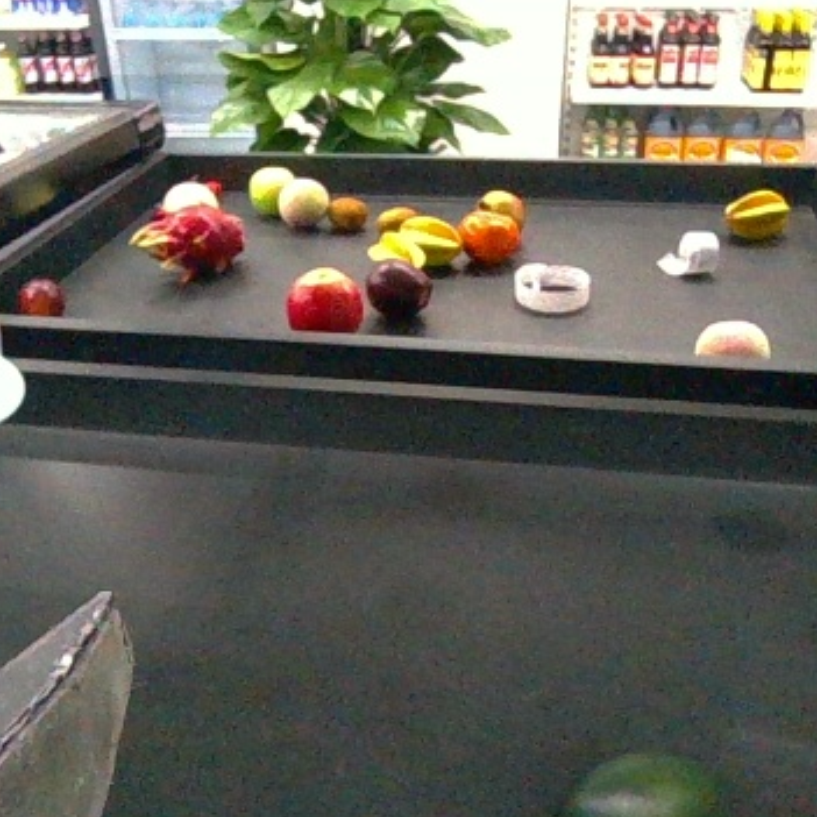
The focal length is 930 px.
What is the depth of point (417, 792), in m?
0.589
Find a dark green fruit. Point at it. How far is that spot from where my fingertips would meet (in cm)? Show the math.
Where the fingertips would meet: at (482, 617), depth ~ 10.0 cm
Dark green fruit: at (643, 808), depth ~ 53.0 cm
Ahead = object depth - fingertip depth = 53.0 - 10.0 = 43.0 cm
Right of the fingertips ~ 12.6 cm
Down from the fingertips ~ 20.7 cm
Straight-line distance = sqrt(ahead**2 + right**2 + down**2) = sqrt(43.0**2 + 12.6**2 + 20.7**2) = 49.4 cm
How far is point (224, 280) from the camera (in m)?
1.304
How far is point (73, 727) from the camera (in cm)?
8.4
